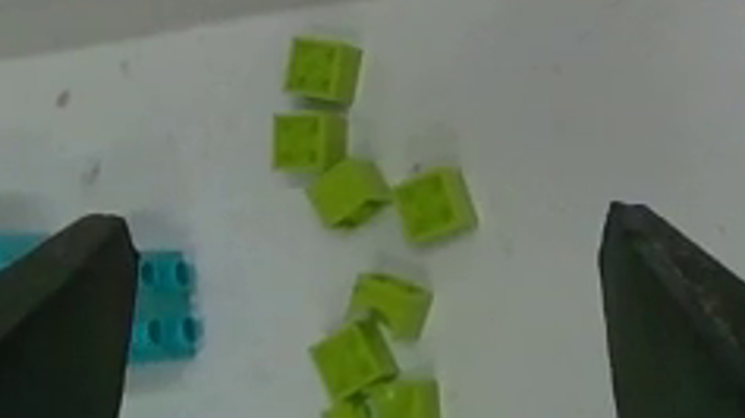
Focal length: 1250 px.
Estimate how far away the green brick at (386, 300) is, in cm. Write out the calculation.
Actual size ≈ 2.0 cm
Edge pixels: (353, 286), (425, 318)
Size in the image = √((425 − 353)² + (318 − 286)²) = 79 px
Distance = focal length × actual size ÷ size in the image = 1250 × 2.0 ÷ 79 = 31.6 cm
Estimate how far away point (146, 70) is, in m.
0.38
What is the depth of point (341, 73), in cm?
33.8
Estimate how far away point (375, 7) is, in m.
0.35
